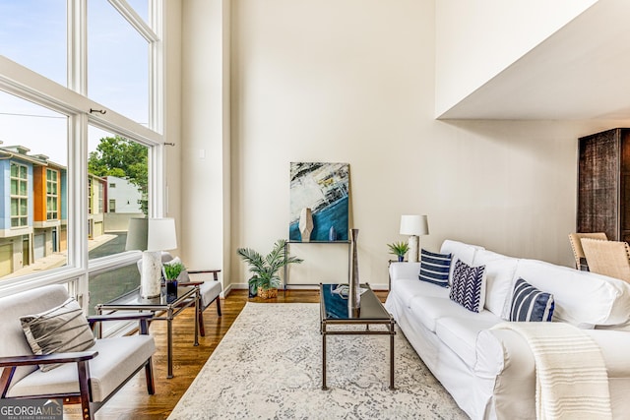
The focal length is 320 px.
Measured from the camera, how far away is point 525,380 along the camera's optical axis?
157 centimetres

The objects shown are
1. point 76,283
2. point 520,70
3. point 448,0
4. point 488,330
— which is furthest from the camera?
point 448,0

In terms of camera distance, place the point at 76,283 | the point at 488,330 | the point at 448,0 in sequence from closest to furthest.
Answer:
the point at 488,330
the point at 76,283
the point at 448,0

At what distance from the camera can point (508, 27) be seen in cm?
311

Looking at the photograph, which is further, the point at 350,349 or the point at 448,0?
the point at 448,0

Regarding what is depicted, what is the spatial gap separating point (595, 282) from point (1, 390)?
10.5 feet

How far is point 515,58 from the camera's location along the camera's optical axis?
9.87ft

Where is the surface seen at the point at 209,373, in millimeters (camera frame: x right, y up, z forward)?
(-822, -1270, 2506)

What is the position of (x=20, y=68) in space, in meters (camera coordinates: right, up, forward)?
(-1.93, 0.93, 2.11)

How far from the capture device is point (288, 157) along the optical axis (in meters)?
5.02

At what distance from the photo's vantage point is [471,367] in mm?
1916

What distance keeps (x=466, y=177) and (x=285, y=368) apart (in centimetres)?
403

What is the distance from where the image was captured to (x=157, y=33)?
13.5 ft

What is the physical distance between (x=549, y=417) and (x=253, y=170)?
4.38 meters

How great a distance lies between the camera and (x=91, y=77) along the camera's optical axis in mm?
2918

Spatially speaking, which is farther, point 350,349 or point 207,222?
point 207,222

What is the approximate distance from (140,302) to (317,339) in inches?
63.3

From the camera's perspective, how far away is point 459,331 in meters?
2.14

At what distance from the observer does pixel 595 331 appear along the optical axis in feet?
5.38

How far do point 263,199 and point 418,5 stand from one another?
388cm

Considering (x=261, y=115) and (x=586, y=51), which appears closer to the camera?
(x=586, y=51)

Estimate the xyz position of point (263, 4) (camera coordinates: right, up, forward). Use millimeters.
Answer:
(-800, 3183, 4988)

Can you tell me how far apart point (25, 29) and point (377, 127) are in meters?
4.10
